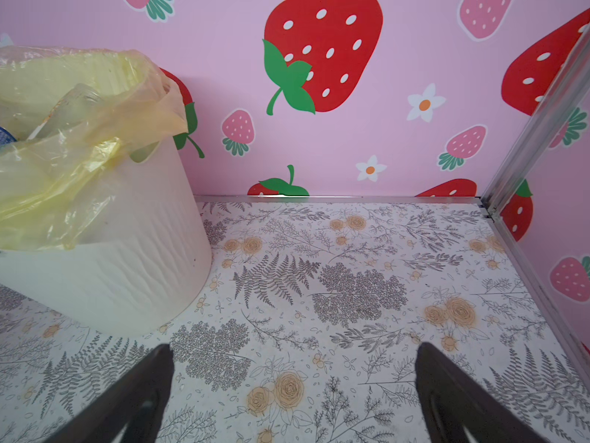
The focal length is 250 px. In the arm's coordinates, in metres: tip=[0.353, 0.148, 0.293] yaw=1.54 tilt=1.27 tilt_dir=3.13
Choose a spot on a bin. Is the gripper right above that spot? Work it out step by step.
Bin: at (115, 269)
Going straight down, the gripper lands: below the image
Offset right in the image ≈ -0.203 m
Offset up in the image ≈ 0.130 m
Image right, in the arm's axes = (cos(yaw), sin(yaw)) = (cos(1.54), sin(1.54)) = (0.031, 1.000)
Image up, in the arm's axes = (-sin(yaw), cos(yaw)) = (-1.000, 0.031)
Move = offset right × image right + offset up × image up = -0.203 × (0.031, 1.000) + 0.130 × (-1.000, 0.031) = (-0.136, -0.199) m
Target = tip + move = (0.353, 0.148) + (-0.136, -0.199) = (0.217, -0.051) m
Length of the move = √((-0.136)² + (-0.199)²) = 0.241 m
Lined up (within 0.02 m)? 0.241 ≥ 0.02, so no
